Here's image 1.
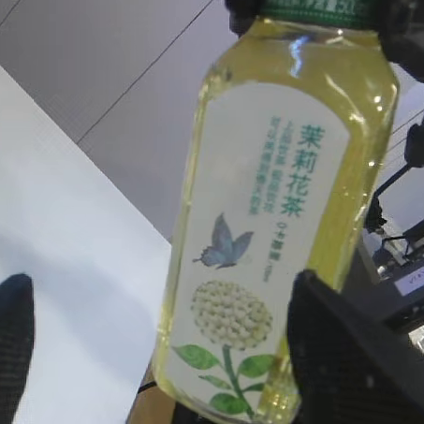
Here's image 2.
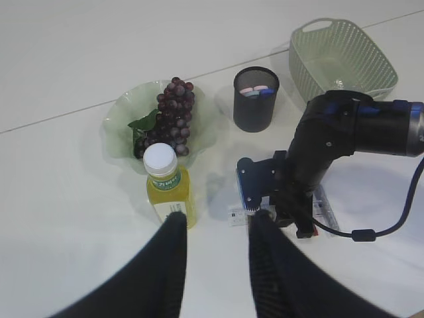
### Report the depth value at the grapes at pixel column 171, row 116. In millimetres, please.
596

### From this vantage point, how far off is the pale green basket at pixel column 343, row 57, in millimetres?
736

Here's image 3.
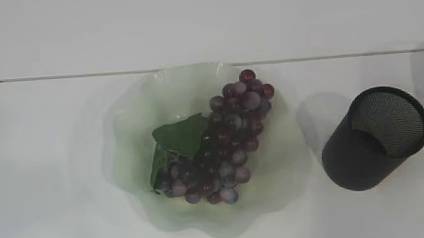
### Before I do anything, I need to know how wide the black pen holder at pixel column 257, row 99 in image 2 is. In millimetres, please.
75

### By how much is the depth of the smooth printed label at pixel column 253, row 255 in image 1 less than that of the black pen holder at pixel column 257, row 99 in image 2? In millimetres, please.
432

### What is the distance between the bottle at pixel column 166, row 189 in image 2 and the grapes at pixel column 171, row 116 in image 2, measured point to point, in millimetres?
199

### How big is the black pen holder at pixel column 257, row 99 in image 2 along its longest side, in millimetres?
128

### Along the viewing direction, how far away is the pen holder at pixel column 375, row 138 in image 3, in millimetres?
572

